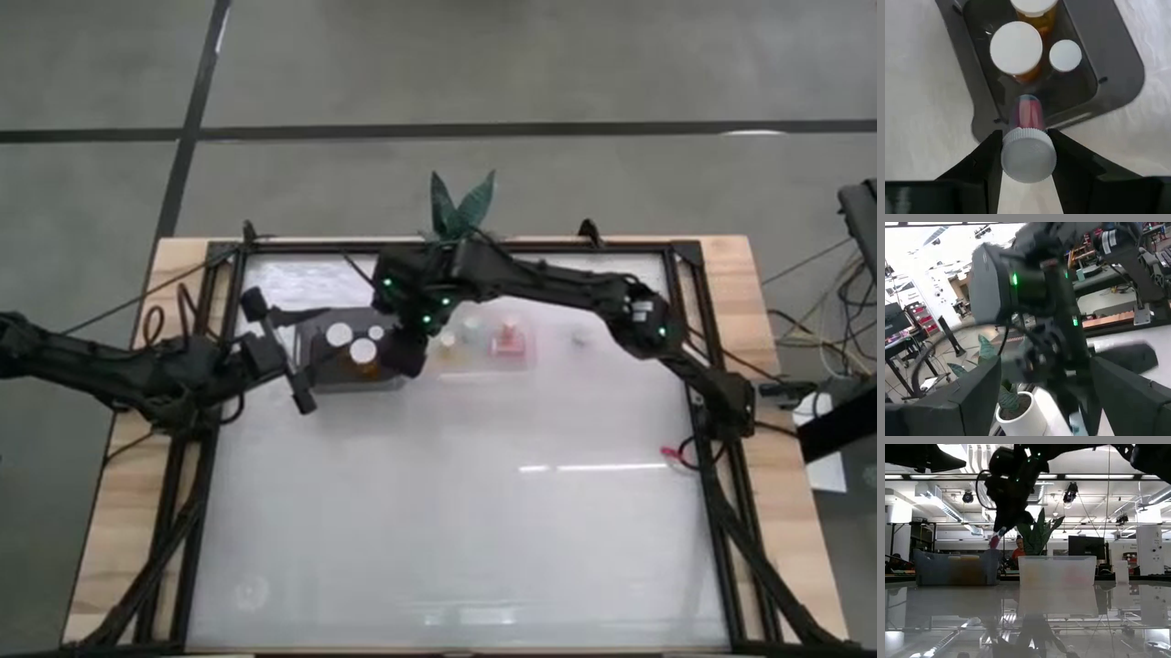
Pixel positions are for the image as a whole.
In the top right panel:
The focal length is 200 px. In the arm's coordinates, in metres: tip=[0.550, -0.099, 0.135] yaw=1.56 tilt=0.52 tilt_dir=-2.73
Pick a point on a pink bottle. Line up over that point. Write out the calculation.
Pink bottle: at (1027, 151)
Going straight down, the gripper lands at: (1029, 139)
Gap right in the image ≈ 0.002 m
Gap up in the image ≈ -0.004 m
Image right, in the arm's axes = (cos(yaw), sin(yaw)) = (cos(1.56), sin(1.56)) = (0.011, 1.000)
Image up, in the arm's axes = (-sin(yaw), cos(yaw)) = (-1.000, 0.011)
Move = gap right * image right + gap up * image up = 0.002 * (0.011, 1.000) + (-0.004) * (-1.000, 0.011) = (0.004, 0.002) m
New position = tip + move = (0.550, -0.099) + (0.004, 0.002) = (0.554, -0.097) m
Length of the move = sqrt(0.004^2 + 0.002^2) = 0.004 m
Lined up to begin with (within 0.02 m)? 0.004 < 0.02, so yes
